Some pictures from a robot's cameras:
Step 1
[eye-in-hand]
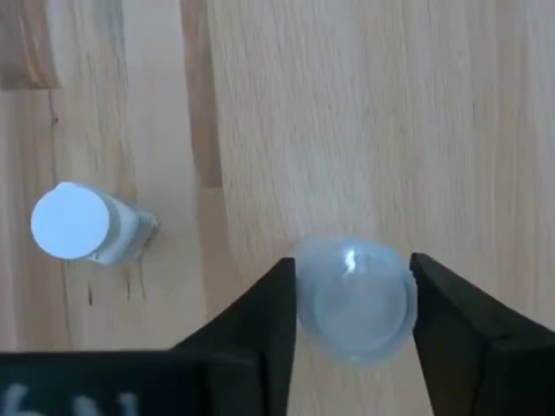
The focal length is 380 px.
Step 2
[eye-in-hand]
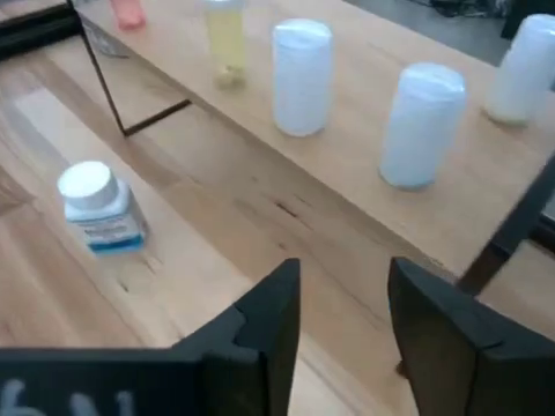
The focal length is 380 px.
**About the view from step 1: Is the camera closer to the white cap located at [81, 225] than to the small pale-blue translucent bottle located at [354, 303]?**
no

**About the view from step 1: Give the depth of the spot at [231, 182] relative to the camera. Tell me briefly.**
Maybe 15.2 cm.

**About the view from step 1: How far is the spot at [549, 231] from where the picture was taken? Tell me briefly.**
Close to 16.1 cm.

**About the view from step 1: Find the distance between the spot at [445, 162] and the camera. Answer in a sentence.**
It's roughly 15.9 cm from the lens.

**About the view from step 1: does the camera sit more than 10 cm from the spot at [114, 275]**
yes

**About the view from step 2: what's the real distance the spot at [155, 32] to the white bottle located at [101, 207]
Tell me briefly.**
Approximately 15.4 cm.

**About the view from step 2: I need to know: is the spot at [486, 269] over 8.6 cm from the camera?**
yes

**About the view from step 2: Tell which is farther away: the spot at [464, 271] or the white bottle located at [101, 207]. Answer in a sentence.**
The white bottle located at [101, 207] is the more distant one.

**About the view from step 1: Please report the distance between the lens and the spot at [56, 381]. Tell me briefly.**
3.8 cm.

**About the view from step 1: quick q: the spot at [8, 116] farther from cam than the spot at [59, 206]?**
yes

